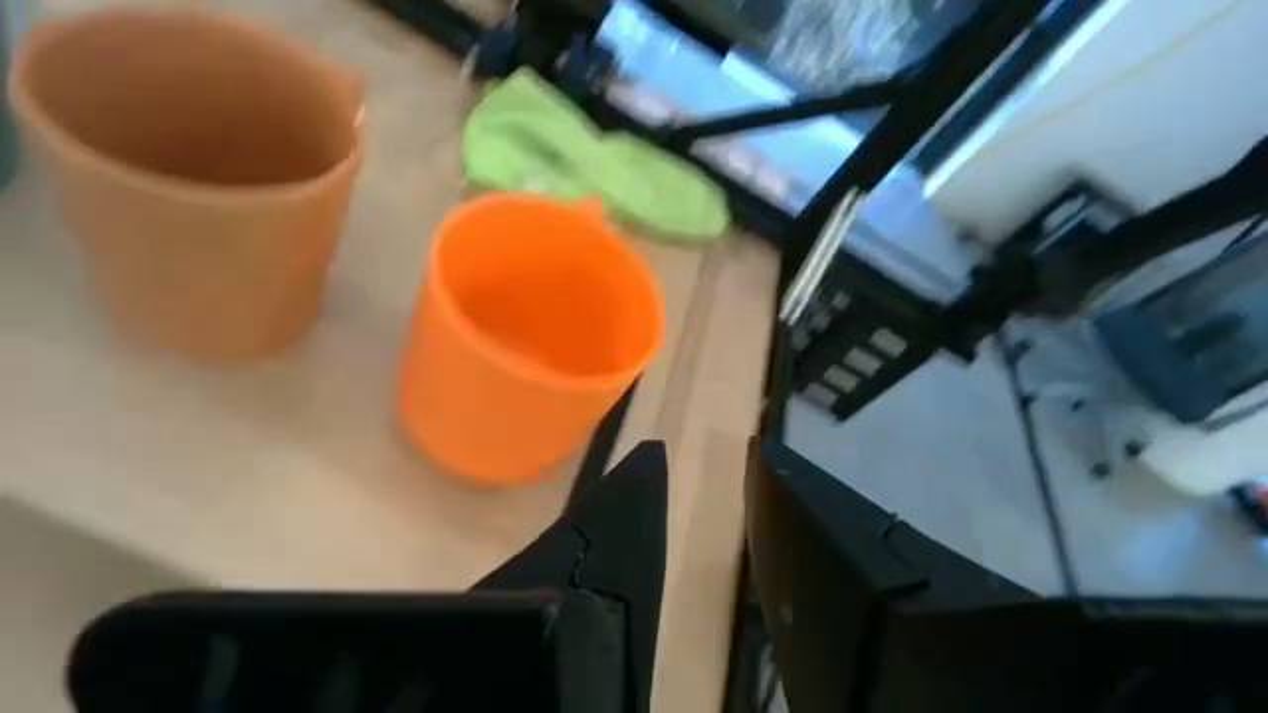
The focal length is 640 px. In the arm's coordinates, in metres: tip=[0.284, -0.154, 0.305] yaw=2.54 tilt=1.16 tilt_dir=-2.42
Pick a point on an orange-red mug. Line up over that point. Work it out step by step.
Orange-red mug: at (526, 337)
Going straight down, the gripper lands at: (427, 706)
Offset right in the image ≈ 0.001 m
Offset up in the image ≈ 0.143 m
Image right, in the arm's axes = (cos(yaw), sin(yaw)) = (cos(2.54), sin(2.54)) = (-0.824, 0.566)
Image up, in the arm's axes = (-sin(yaw), cos(yaw)) = (-0.566, -0.824)
Move = offset right * image right + offset up * image up = 0.001 * (-0.824, 0.566) + 0.143 * (-0.566, -0.824) = (-0.082, -0.117) m
New position = tip + move = (0.284, -0.154) + (-0.082, -0.117) = (0.202, -0.271) m
Length of the move = sqrt((-0.082)^2 + (-0.117)^2) = 0.143 m
Already lined up (within 0.02 m)? 0.143 >= 0.02, so no
